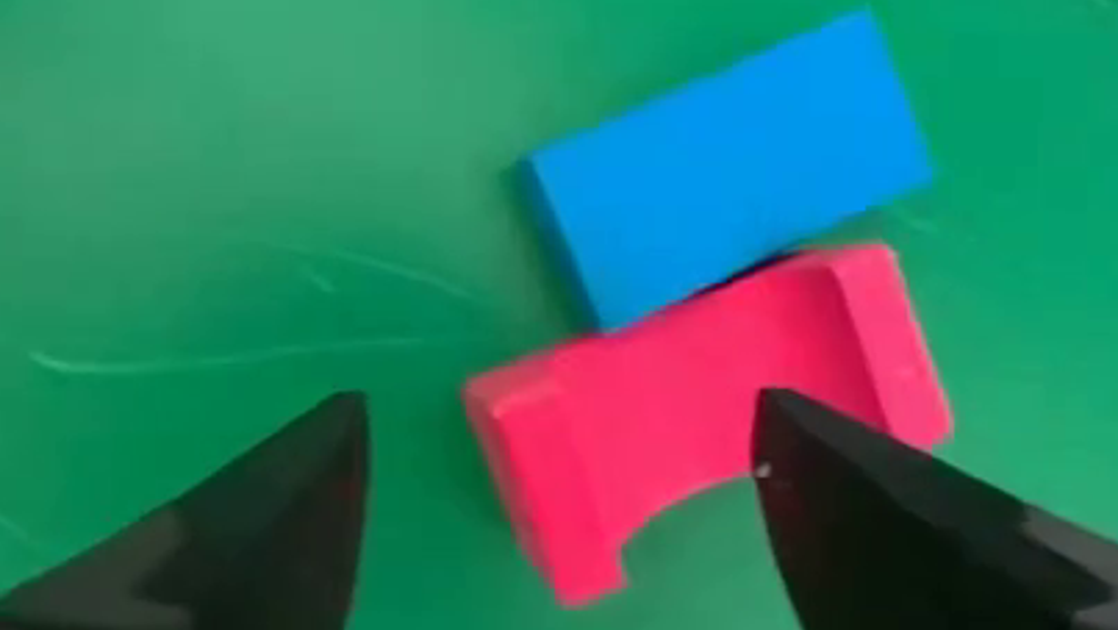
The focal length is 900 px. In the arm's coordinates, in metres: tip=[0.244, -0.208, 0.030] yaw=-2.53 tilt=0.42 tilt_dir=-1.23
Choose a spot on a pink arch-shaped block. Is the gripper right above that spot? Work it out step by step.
Pink arch-shaped block: pixel (703, 412)
Spot straight below the gripper: (540, 413)
Error right in the image ≈ 0.027 m
Error up in the image ≈ -0.001 m
Image right, in the arm's axes = (cos(yaw), sin(yaw)) = (cos(-2.53), sin(-2.53)) = (-0.819, -0.574)
Image up, in the arm's axes = (-sin(yaw), cos(yaw)) = (0.574, -0.819)
Move = error right × image right + error up × image up = 0.027 × (-0.819, -0.574) + (-0.001) × (0.574, -0.819) = (-0.023, -0.015) m
New position = tip + move = (0.244, -0.208) + (-0.023, -0.015) = (0.221, -0.223) m
Distance to move = √((-0.023)² + (-0.015)²) = 0.027 m
Lined up (within 0.02 m)? 0.027 ≥ 0.02, so no
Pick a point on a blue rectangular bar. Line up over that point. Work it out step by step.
Blue rectangular bar: pixel (722, 162)
Spot straight below the gripper: (540, 413)
Error right in the image ≈ 0.030 m
Error up in the image ≈ 0.036 m
Image right, in the arm's axes = (cos(yaw), sin(yaw)) = (cos(-2.53), sin(-2.53)) = (-0.819, -0.574)
Image up, in the arm's axes = (-sin(yaw), cos(yaw)) = (0.574, -0.819)
Move = error right × image right + error up × image up = 0.030 × (-0.819, -0.574) + 0.036 × (0.574, -0.819) = (-0.004, -0.047) m
New position = tip + move = (0.244, -0.208) + (-0.004, -0.047) = (0.240, -0.255) m
Distance to move = √((-0.004)² + (-0.047)²) = 0.047 m
Lined up already (within 0.02 m)? 0.047 ≥ 0.02, so no
